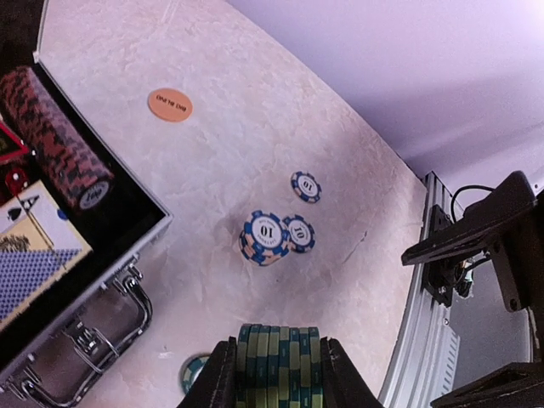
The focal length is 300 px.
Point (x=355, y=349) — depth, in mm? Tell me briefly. Measured from the camera, point (x=355, y=349) is 265 millimetres away.
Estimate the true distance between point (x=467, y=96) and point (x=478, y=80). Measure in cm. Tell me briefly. From point (x=467, y=96) to point (x=478, y=80) it is 4.0 centimetres.
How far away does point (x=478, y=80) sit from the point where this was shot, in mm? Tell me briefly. The camera sees point (x=478, y=80) at a depth of 427 millimetres.
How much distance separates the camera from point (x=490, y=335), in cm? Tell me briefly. From where the picture was taken, point (x=490, y=335) is about 41.7 centimetres away.
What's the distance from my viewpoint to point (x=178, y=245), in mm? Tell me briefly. The estimated depth of point (x=178, y=245) from the camera is 227 millimetres.
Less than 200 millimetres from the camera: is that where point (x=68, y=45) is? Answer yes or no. no
